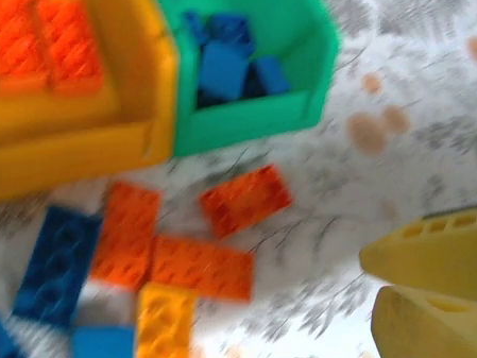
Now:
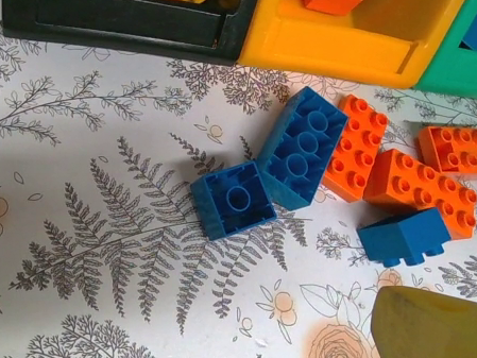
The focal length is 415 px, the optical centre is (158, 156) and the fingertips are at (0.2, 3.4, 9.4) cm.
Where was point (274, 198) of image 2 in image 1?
[40, 335]
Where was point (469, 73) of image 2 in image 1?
[220, 130]
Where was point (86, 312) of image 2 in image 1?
out of view
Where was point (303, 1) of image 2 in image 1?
[48, 92]
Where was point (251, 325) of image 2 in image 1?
out of view
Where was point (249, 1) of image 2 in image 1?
out of view
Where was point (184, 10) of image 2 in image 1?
out of view
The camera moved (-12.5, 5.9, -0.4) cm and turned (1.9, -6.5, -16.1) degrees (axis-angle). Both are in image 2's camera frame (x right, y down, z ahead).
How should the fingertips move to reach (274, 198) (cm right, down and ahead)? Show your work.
In image 1: (40, 335)
Lens distortion: small
With the camera's turn undone = (40, 335) rotated by (-1.9, 6.5, 16.1) degrees = (42, 313)
Shift in x = 42 − 274 = -232 px
Pixels from centre = 42 − 158 = -116 px
Depth = (focal length × move right − pixels from centre × move ahead) ÷ shift = (415 × (-12.5) − (-116) × (-0.4)) ÷ (-232) = (-5187.5 − 46.4) ÷ (-232) = -5233.9 ÷ (-232) = 22.6 cm
Right of the camera = (x − centre x) × depth ÷ focal length = (274 − 158) × 22.6 ÷ 415 = 6.3 cm
Down from the camera = (y − centre y) × depth ÷ focal length = (198 − 156) × 22.6 ÷ 415 = 2.3 cm
Offset = (right, down, depth) − fingertips = (6.3, 2.3, 22.6) − (0.2, 3.4, 9.4) = (6.1, -1.1, 13.2) cm
Is that point where the fingertips would close? no
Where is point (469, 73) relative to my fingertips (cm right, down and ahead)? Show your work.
In image 1: (220, 130)
Lens distortion: small
With the camera's turn undone = (220, 130) rotated by (-1.9, 6.5, 16.1) degrees = (271, 168)
Shift in x = 271 − 469 = -198 px
Pixels from centre = 271 − 158 = 113 px
Depth = (focal length × move right − pixels from centre × move ahead) ÷ shift = (415 × (-12.5) − 113 × (-0.4)) ÷ (-198) = (-5187.5 − (-45.2)) ÷ (-198) = -5142.3 ÷ (-198) = 26.0 cm
Right of the camera ≈ 19.7 cm
Down from the camera ≈ -5.3 cm
Offset = (right, down, depth) − fingertips = (19.7, -5.3, 26.0) − (0.2, 3.4, 9.4) = (19.5, -8.7, 16.6) cm
Is that point where the fingertips would close? no
